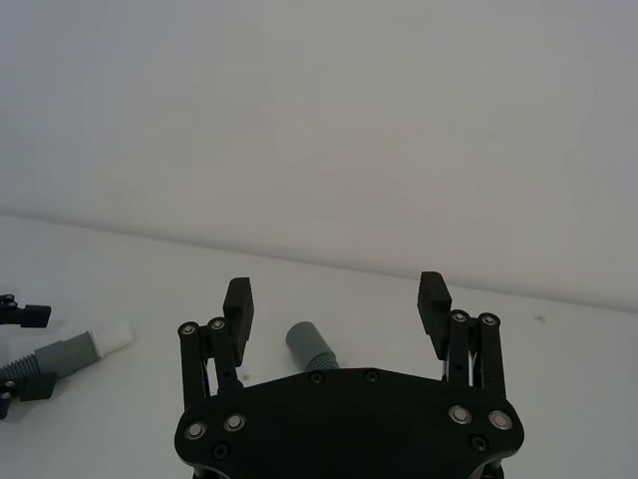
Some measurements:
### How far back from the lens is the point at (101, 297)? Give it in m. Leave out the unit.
0.363

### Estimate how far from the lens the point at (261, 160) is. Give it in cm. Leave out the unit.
40.9

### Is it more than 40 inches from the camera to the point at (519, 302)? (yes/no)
no

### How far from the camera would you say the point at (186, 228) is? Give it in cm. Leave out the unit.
47.2

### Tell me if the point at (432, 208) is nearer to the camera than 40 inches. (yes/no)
yes

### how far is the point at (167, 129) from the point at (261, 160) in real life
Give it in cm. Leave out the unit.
10.8

